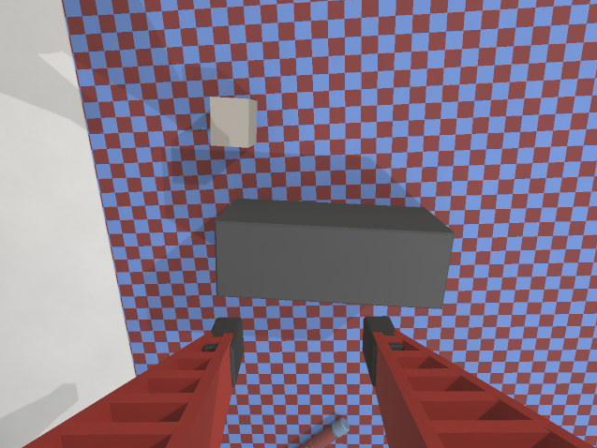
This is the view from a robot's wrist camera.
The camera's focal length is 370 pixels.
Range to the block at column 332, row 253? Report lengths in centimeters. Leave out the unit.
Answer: 18.9
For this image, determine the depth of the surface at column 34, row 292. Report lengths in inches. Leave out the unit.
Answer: 10.6
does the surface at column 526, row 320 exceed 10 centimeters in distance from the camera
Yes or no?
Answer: Yes.
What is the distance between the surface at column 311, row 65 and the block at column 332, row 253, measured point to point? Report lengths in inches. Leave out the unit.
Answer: 4.4
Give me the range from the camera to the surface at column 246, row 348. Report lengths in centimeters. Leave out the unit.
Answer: 27.3
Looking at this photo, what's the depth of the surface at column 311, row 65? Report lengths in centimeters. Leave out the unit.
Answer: 21.6
